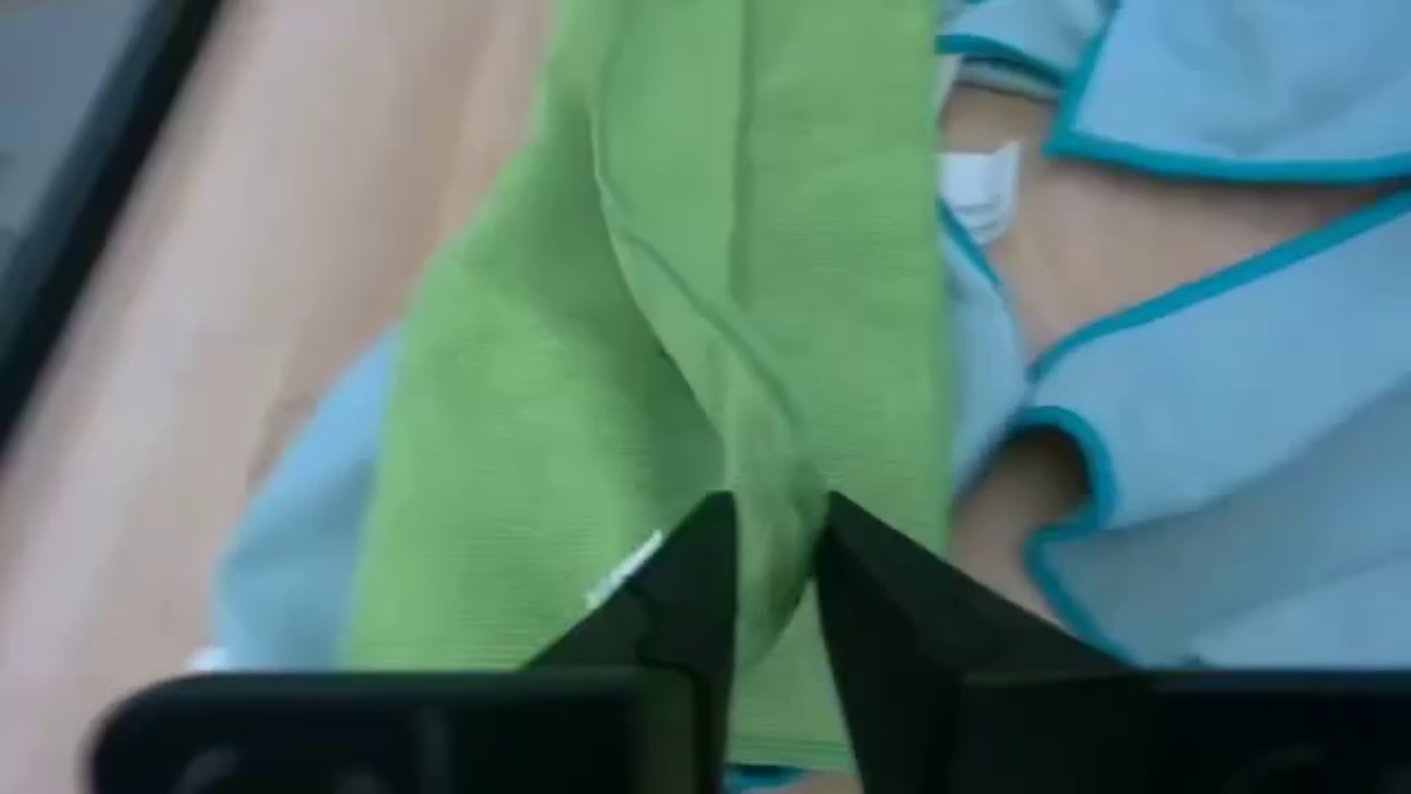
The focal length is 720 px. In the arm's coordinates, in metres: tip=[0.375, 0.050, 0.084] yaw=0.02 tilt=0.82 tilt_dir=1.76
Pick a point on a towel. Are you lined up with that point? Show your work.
Towel: at (1226, 395)
Spot straight below the gripper: (811, 626)
Offset right in the image ≈ 0.111 m
Offset up in the image ≈ 0.052 m
Image right, in the arm's axes = (cos(yaw), sin(yaw)) = (cos(0.02), sin(0.02)) = (1.000, 0.020)
Image up, in the arm's axes = (-sin(yaw), cos(yaw)) = (-0.020, 1.000)
Move = offset right · image right + offset up · image up = 0.111 · (1.000, 0.020) + 0.052 · (-0.020, 1.000) = (0.110, 0.054) m
Goal = tip + move = (0.375, 0.050) + (0.110, 0.054) = (0.485, 0.104) m
Distance to move = √(0.110² + 0.054²) = 0.123 m
Lined up (within 0.02 m)? 0.123 ≥ 0.02, so no
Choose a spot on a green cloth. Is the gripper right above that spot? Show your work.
Green cloth: at (633, 384)
Spot straight below the gripper: (811, 626)
Offset right in the image ≈ -0.041 m
Offset up in the image ≈ 0.056 m
Image right, in the arm's axes = (cos(yaw), sin(yaw)) = (cos(0.02), sin(0.02)) = (1.000, 0.020)
Image up, in the arm's axes = (-sin(yaw), cos(yaw)) = (-0.020, 1.000)
Move = offset right · image right + offset up · image up = -0.041 · (1.000, 0.020) + 0.056 · (-0.020, 1.000) = (-0.042, 0.055) m
Goal = tip + move = (0.375, 0.050) + (-0.042, 0.055) = (0.333, 0.105) m
Distance to move = √((-0.042)² + 0.055²) = 0.069 m
Lined up (within 0.02 m)? 0.069 ≥ 0.02, so no
